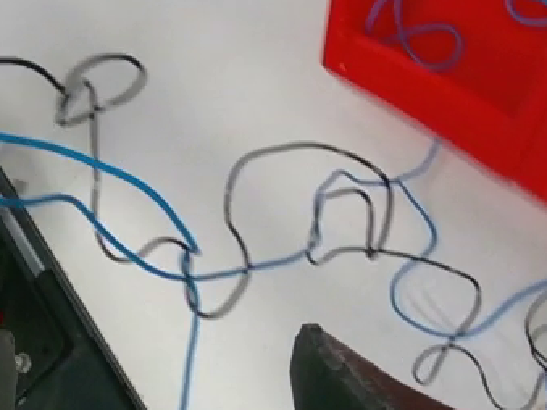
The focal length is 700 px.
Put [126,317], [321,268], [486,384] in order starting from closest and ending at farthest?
1. [486,384]
2. [321,268]
3. [126,317]

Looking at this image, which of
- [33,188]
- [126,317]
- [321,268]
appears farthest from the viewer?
[33,188]

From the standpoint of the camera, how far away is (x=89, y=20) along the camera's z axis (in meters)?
0.53

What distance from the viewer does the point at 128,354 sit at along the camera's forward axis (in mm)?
430

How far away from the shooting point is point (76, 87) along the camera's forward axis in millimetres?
511

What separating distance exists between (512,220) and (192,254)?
0.594ft

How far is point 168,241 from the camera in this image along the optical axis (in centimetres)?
44.1

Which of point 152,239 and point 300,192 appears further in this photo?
point 152,239

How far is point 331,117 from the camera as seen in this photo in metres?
0.42

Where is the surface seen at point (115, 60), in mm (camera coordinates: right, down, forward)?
(-117, -106, 503)

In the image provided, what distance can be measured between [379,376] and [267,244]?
29.9cm

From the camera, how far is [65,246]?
0.47 metres

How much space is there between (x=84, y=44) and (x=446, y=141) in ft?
0.97

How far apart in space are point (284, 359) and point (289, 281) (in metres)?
0.04

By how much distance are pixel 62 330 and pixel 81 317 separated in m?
0.02

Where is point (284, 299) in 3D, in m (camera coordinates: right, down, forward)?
(0.005, 0.054, 0.398)

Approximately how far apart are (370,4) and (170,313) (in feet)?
0.69

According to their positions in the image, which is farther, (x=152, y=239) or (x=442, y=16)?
(x=152, y=239)

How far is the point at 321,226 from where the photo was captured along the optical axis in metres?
0.40

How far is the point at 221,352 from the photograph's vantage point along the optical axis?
404 mm

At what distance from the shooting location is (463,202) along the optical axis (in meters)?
0.37

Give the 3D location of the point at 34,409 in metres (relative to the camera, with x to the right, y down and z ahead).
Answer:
(-0.163, 0.139, 0.444)

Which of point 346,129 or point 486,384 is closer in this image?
point 486,384
